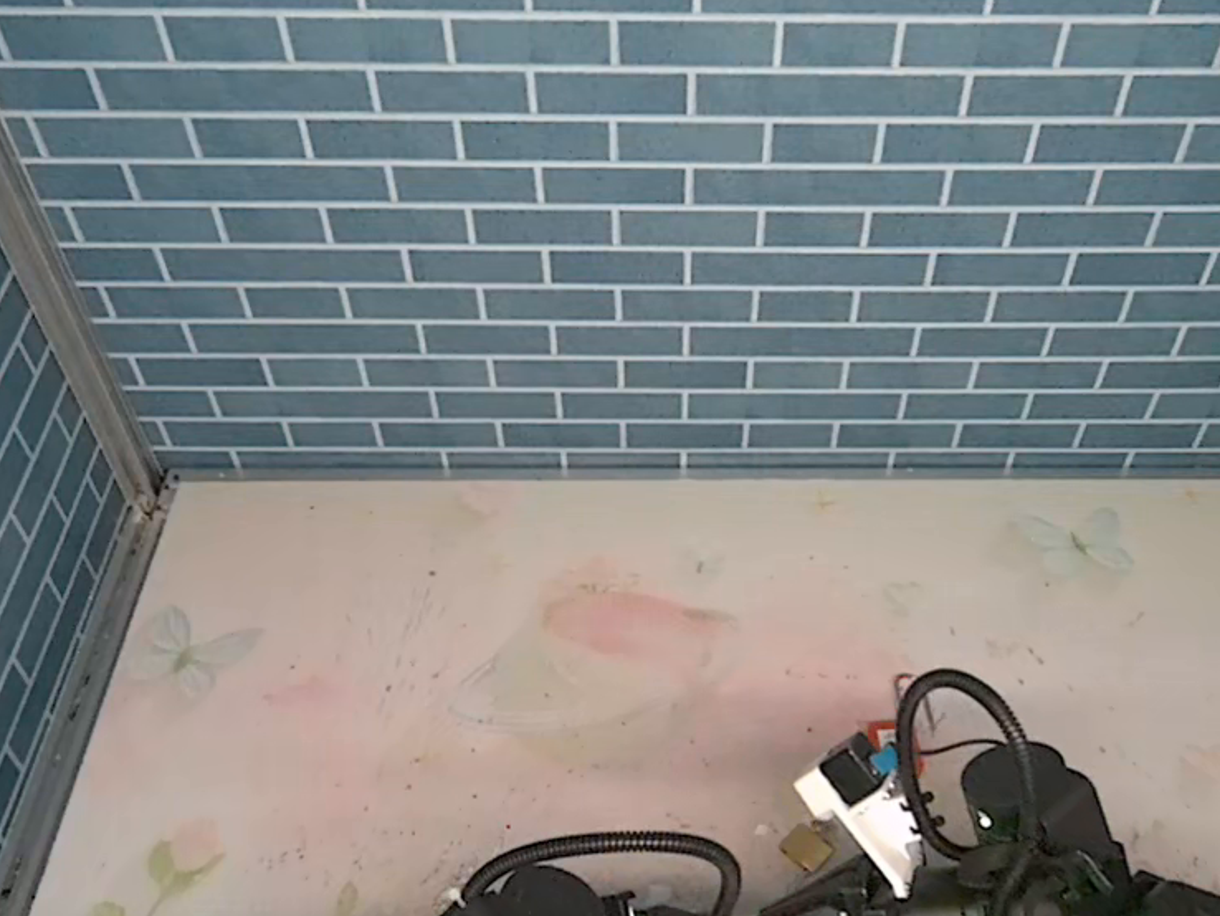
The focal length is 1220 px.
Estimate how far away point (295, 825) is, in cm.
98.3
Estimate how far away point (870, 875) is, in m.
0.73
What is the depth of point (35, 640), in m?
1.07
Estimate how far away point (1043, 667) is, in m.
1.10
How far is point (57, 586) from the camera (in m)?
1.12
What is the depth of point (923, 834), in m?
0.72
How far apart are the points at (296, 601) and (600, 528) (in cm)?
29.5
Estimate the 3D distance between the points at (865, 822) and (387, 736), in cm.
47.7
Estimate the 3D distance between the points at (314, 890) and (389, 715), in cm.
17.0
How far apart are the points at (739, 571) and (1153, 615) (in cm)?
38.9
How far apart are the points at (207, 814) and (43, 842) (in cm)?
13.3
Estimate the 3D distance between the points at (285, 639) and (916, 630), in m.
0.58
